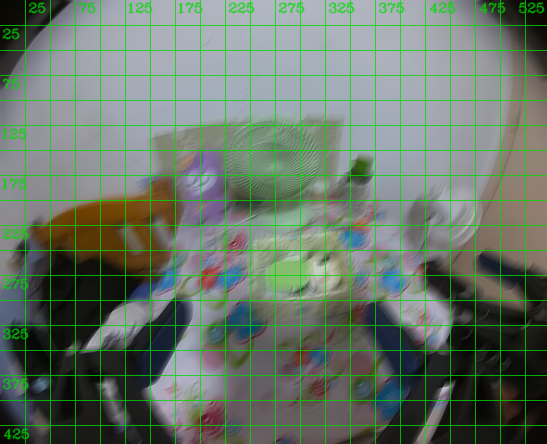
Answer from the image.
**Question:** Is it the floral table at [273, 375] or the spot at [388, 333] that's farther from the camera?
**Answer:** the floral table at [273, 375]

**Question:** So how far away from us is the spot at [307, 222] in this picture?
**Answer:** around 24.9 inches

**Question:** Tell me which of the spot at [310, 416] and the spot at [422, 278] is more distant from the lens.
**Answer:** the spot at [422, 278]

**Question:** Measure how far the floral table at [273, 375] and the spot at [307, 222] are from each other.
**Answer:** around 17.3 inches

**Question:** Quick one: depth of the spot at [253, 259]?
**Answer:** around 16.2 inches

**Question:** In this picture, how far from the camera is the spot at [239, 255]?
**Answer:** around 21.4 inches

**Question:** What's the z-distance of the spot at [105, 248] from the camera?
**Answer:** around 28.3 inches

